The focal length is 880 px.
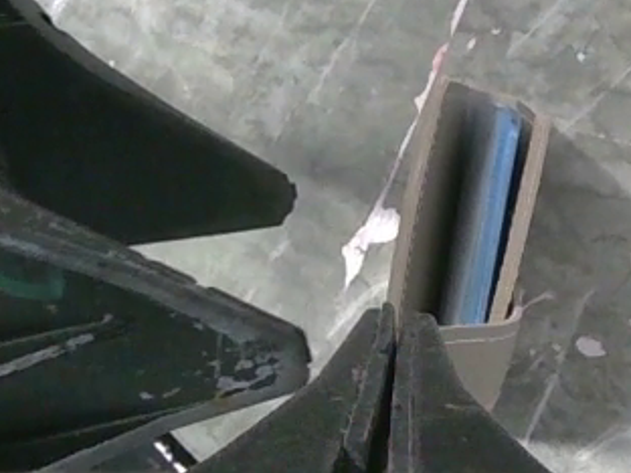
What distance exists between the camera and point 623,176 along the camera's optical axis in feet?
0.76

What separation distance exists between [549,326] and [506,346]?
0.051 feet

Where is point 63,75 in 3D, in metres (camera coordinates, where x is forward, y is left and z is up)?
(0.237, 0.064, 0.042)

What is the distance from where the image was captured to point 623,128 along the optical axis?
0.23m

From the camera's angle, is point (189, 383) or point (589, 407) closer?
point (189, 383)

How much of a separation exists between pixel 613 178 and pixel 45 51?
154mm

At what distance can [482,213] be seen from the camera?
0.24 metres

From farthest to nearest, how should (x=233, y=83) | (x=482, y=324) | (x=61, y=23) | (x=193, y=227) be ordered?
(x=61, y=23) > (x=233, y=83) > (x=193, y=227) > (x=482, y=324)

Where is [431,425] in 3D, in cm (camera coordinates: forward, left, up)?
(9.3, -1.2, -2.0)

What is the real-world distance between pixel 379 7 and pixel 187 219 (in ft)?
0.31

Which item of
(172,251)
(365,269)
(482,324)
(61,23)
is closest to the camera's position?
(482,324)

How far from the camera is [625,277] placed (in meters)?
0.23

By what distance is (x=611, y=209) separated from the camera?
23.5 centimetres

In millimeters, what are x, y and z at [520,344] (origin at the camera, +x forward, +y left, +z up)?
(255, -61, -32)

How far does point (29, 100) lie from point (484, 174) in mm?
121

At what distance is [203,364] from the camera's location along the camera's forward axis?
169mm

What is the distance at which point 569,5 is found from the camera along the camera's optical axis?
9.41 inches

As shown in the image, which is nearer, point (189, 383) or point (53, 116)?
point (189, 383)

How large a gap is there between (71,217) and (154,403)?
0.10 meters

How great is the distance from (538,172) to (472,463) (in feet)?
0.55

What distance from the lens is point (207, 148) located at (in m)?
0.25

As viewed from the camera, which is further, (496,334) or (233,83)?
(233,83)

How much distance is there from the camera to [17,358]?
0.528ft
